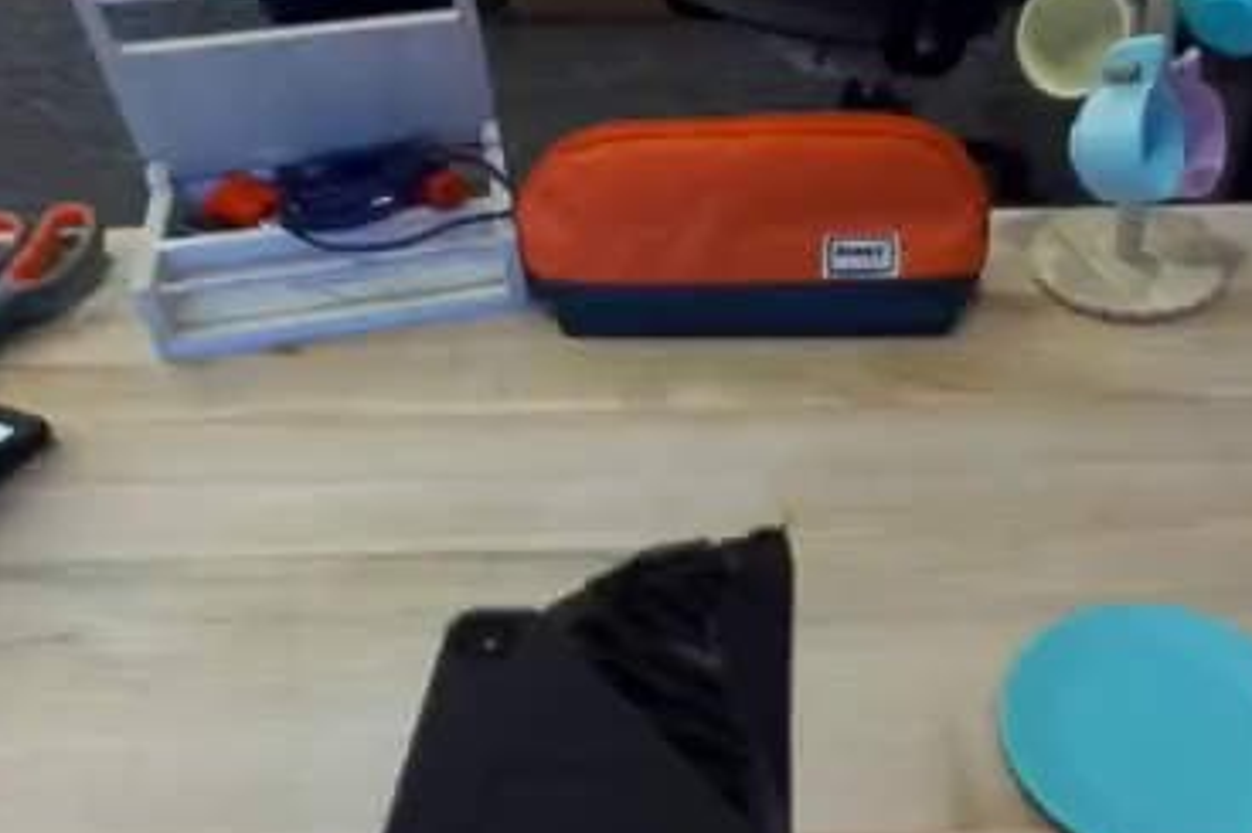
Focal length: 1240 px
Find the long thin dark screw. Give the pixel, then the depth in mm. I can't tell, because I don't see any long thin dark screw.
